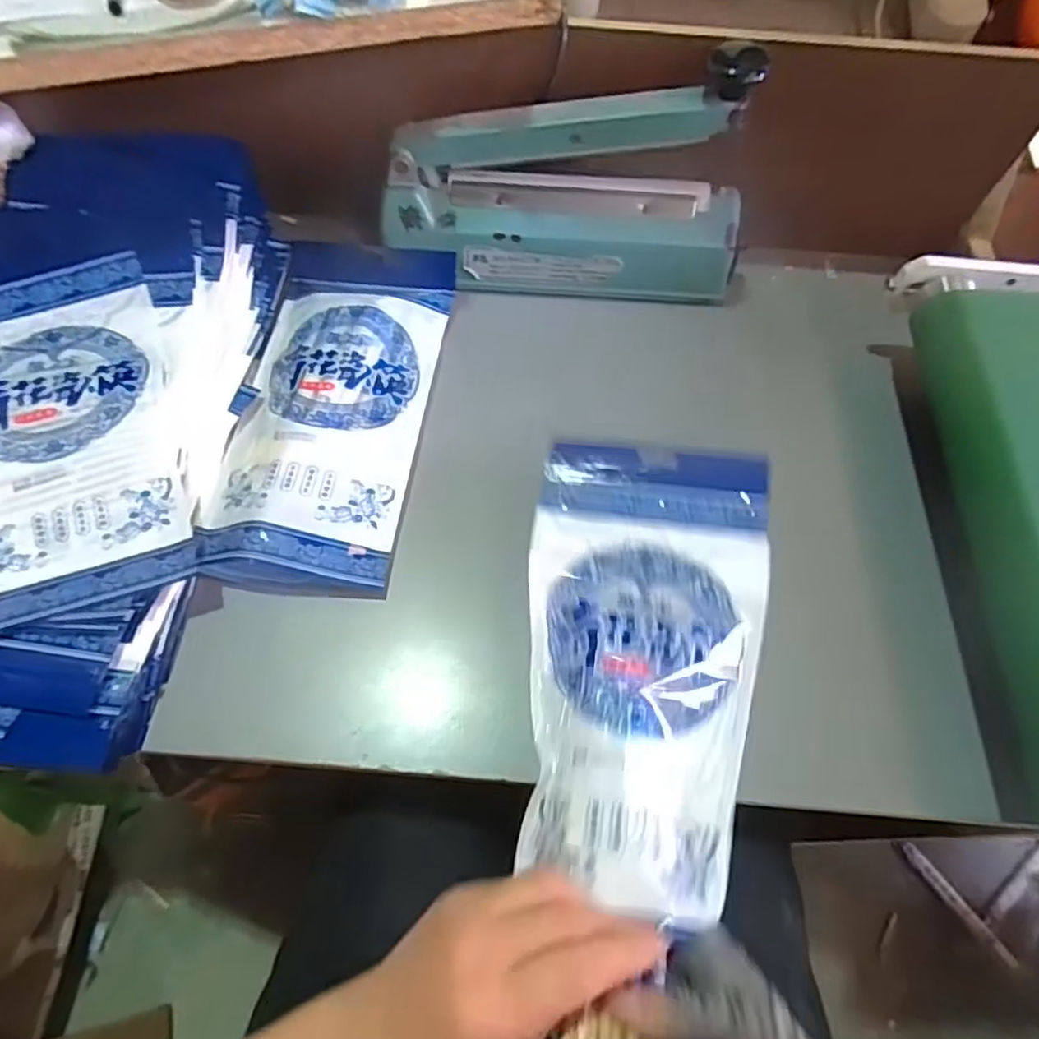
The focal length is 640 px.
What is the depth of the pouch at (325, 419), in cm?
50.2
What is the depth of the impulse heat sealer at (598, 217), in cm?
51.8
